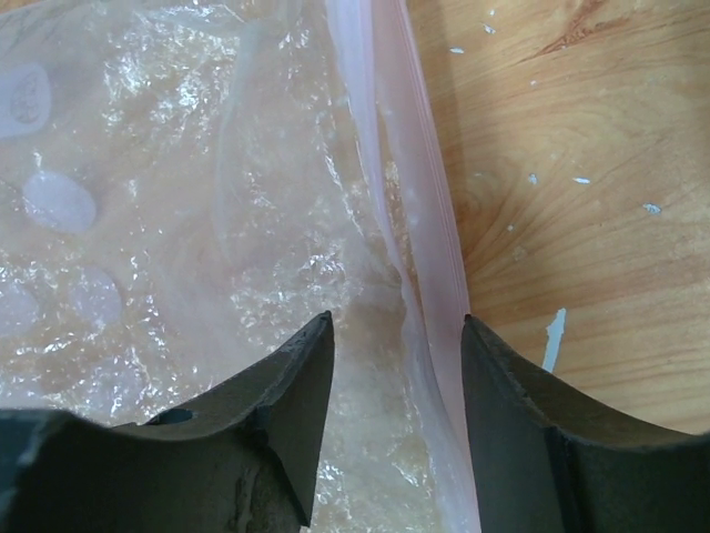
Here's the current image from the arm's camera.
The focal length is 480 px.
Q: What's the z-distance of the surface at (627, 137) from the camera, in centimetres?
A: 13.0 cm
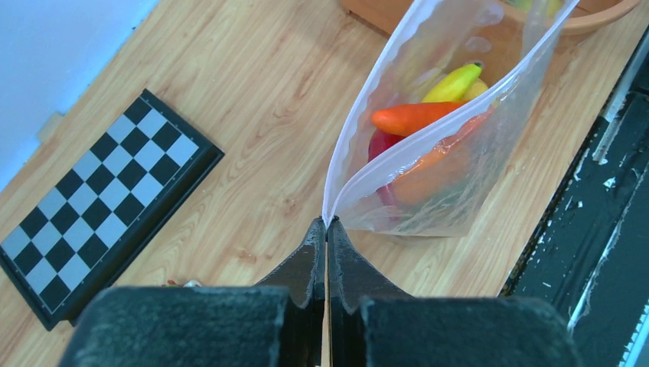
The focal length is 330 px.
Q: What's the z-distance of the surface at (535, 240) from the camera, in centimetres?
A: 38.7 cm
